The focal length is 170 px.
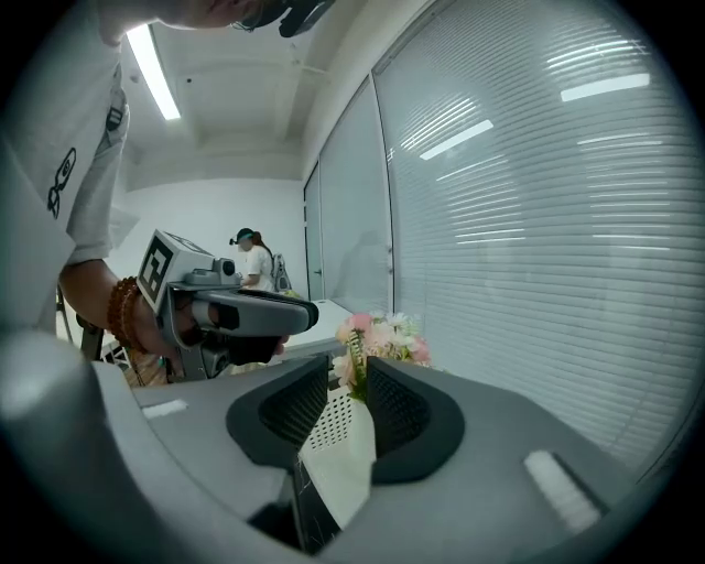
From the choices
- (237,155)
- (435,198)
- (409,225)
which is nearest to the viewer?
(435,198)

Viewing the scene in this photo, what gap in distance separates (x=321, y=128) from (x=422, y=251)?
195.7 cm

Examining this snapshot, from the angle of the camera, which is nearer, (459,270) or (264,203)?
(459,270)

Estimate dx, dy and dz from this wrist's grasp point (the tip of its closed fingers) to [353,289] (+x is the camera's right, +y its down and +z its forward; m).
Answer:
(0.017, 0.020, 1.067)

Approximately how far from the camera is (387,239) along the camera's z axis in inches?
30.88

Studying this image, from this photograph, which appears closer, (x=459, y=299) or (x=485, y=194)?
(x=485, y=194)

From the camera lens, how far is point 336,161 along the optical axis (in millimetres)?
1256

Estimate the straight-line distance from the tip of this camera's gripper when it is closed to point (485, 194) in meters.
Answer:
0.56

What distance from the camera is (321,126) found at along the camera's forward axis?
1.50m

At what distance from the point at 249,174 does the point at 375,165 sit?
251.1 centimetres

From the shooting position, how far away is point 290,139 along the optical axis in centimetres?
233.1

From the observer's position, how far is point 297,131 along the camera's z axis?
2.28 m

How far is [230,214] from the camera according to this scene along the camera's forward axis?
2.17 m

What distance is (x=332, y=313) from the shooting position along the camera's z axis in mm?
1283

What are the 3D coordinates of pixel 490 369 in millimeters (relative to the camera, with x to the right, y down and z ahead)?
(428, 280, 386)

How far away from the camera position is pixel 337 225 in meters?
1.34

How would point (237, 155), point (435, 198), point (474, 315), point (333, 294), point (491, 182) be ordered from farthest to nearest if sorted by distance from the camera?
point (237, 155) > point (333, 294) > point (435, 198) > point (474, 315) > point (491, 182)

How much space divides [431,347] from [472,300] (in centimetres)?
26.0

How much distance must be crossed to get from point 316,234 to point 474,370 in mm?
1910

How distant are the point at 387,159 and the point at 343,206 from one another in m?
0.55

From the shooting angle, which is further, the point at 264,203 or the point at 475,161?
the point at 264,203

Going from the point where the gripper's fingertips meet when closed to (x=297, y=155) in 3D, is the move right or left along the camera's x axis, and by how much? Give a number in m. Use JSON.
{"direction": "left", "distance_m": 0.918}

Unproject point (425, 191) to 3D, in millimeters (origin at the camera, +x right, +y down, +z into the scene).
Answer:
(282, -334, 561)

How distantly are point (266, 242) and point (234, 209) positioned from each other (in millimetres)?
758

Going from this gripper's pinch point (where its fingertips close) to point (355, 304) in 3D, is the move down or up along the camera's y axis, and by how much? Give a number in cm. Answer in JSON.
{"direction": "down", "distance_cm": 12.9}

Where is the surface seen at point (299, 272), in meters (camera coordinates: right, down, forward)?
(-0.847, -0.101, 2.612)

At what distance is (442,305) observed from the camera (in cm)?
55.0
